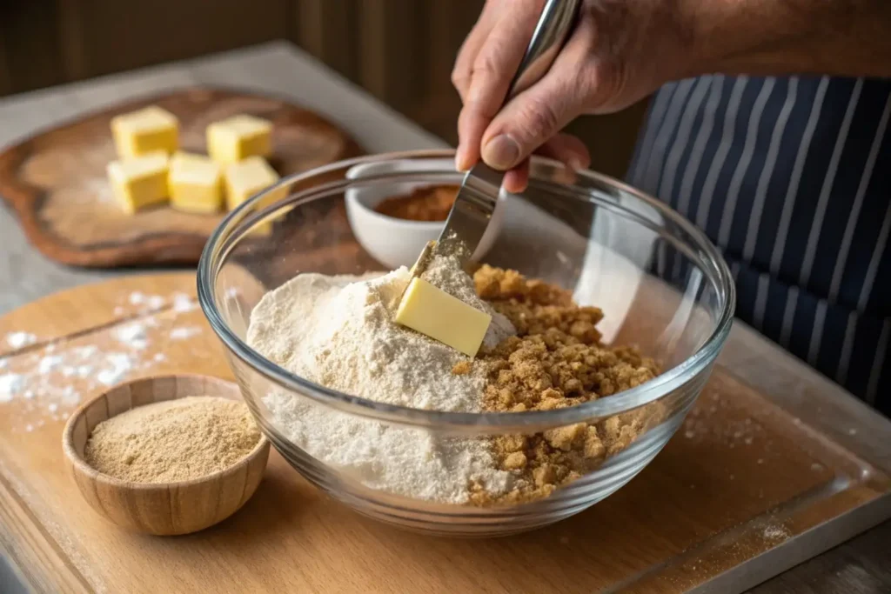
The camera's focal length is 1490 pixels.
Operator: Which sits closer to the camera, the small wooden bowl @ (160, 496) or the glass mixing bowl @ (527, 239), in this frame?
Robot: the small wooden bowl
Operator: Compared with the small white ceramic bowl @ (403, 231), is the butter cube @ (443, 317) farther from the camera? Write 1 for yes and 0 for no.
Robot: 0
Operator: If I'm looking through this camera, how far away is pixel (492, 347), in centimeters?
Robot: roughly 73cm
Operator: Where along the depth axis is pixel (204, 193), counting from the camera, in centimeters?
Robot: roughly 103cm
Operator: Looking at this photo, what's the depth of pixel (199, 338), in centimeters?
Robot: roughly 86cm
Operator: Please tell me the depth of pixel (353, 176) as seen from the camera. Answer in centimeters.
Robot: roughly 88cm
